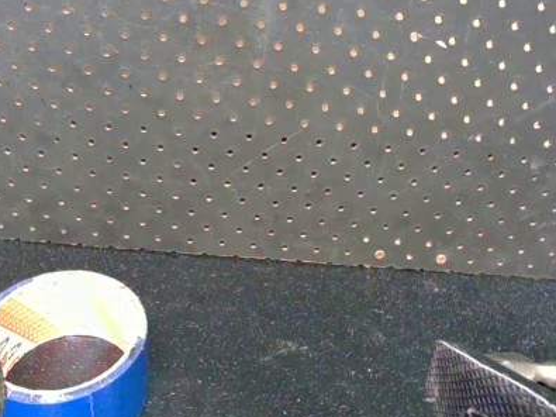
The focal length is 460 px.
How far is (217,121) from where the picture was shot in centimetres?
32.8

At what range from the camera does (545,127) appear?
35.1cm

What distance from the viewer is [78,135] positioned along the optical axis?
32.4 centimetres

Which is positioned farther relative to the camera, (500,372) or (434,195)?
(434,195)

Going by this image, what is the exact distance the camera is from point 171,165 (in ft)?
1.114

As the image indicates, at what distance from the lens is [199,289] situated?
13.32 inches

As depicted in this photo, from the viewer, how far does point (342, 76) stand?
0.322 meters

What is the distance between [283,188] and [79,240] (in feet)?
0.563

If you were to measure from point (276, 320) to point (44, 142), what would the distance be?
21.4 cm

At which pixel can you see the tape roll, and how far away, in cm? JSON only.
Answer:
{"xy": [64, 361], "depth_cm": 26.4}

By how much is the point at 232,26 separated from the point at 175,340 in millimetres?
208

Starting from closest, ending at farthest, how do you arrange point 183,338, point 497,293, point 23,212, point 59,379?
1. point 59,379
2. point 183,338
3. point 23,212
4. point 497,293

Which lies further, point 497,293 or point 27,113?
point 497,293

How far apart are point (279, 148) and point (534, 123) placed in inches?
7.04

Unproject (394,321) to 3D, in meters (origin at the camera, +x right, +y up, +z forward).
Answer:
(0.081, -0.080, 0.340)

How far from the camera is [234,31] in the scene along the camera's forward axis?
0.302m

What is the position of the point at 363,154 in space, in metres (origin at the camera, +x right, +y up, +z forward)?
(0.061, 0.040, 0.348)

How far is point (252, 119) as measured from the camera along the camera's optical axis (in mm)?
329
